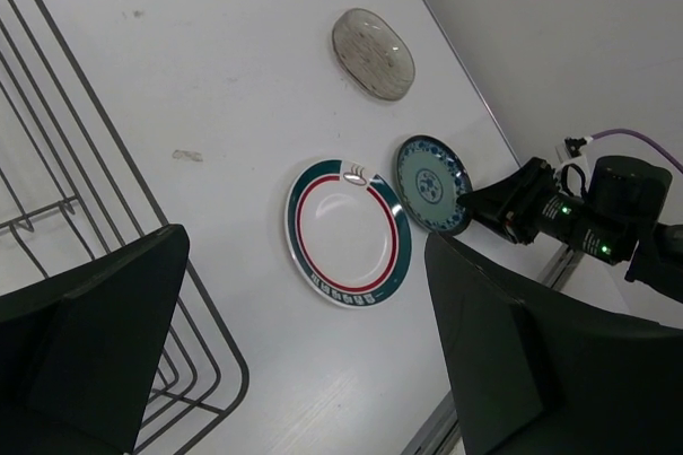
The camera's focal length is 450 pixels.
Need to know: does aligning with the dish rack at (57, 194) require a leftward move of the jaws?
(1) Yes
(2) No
1
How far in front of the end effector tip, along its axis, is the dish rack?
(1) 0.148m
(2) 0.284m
1
